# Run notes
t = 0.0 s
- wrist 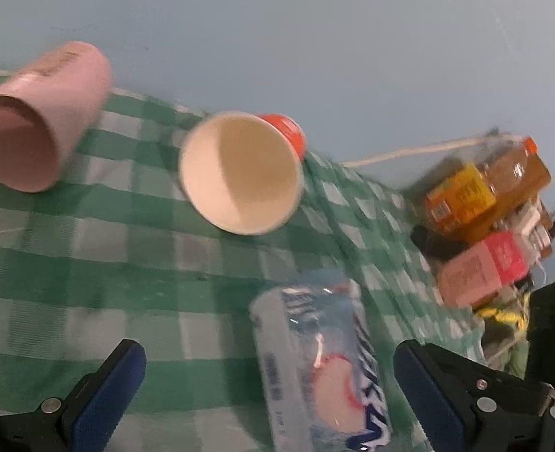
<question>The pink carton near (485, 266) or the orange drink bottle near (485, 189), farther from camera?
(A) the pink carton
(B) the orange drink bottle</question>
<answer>(B) the orange drink bottle</answer>
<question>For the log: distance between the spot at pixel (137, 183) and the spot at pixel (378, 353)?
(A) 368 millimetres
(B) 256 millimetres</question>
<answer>(B) 256 millimetres</answer>
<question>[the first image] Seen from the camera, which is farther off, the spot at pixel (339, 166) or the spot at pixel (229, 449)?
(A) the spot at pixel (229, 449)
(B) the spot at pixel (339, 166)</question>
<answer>(B) the spot at pixel (339, 166)</answer>
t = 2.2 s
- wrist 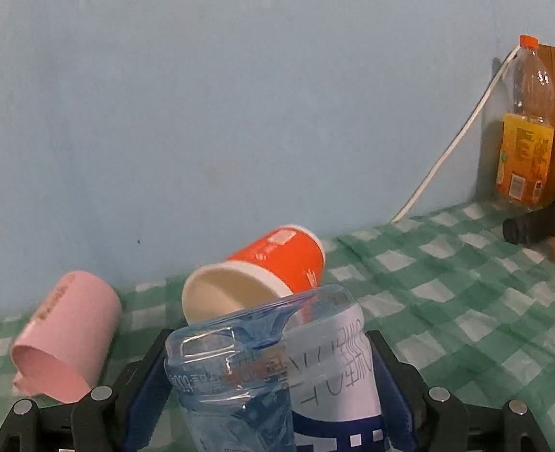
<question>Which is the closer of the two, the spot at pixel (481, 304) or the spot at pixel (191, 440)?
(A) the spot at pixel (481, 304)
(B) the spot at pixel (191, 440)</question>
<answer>(B) the spot at pixel (191, 440)</answer>
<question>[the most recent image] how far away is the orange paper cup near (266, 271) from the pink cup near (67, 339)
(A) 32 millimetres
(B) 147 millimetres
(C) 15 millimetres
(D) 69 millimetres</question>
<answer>(B) 147 millimetres</answer>
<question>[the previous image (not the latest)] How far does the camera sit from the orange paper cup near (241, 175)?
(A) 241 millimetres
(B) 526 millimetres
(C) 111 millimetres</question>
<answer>(A) 241 millimetres</answer>
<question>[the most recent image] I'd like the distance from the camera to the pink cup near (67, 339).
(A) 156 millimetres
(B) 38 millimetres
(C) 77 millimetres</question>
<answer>(A) 156 millimetres</answer>
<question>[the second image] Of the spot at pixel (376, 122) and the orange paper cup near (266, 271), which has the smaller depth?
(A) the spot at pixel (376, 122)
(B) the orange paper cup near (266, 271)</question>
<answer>(B) the orange paper cup near (266, 271)</answer>
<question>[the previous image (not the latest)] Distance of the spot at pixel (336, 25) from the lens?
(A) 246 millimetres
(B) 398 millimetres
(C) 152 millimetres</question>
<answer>(A) 246 millimetres</answer>
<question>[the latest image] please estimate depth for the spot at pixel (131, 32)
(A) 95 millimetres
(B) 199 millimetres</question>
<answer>(B) 199 millimetres</answer>
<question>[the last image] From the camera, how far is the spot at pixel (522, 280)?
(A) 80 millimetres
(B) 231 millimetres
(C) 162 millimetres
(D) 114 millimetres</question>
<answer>(B) 231 millimetres</answer>
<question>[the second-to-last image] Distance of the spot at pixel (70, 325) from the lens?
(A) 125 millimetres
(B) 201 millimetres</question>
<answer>(A) 125 millimetres</answer>
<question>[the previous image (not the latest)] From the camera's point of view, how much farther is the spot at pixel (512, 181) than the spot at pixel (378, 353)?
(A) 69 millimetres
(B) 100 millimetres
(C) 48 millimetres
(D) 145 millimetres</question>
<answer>(D) 145 millimetres</answer>
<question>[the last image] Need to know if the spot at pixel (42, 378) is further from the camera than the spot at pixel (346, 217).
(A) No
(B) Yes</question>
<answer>(A) No</answer>
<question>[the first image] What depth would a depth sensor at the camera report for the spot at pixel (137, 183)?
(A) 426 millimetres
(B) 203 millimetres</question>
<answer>(B) 203 millimetres</answer>
